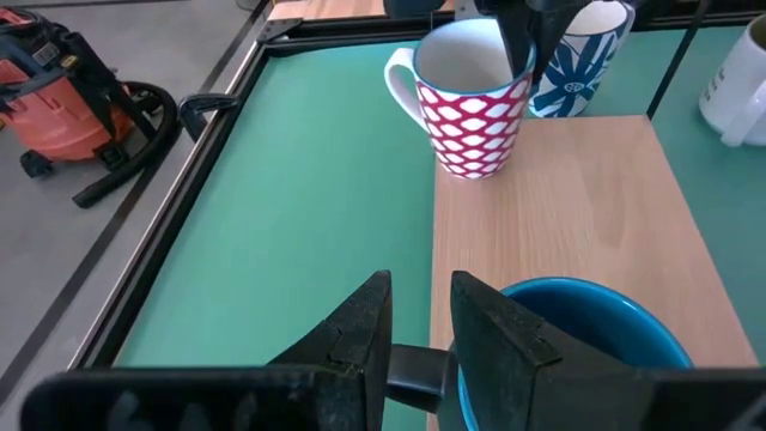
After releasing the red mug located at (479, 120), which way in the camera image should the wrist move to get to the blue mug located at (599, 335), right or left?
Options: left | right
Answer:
right
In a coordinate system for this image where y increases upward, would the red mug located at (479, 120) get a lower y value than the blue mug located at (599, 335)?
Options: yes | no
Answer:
no
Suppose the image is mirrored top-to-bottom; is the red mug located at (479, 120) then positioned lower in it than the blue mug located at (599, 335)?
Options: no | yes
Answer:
yes
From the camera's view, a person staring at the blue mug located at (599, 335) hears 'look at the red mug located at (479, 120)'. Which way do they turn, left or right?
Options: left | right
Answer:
left
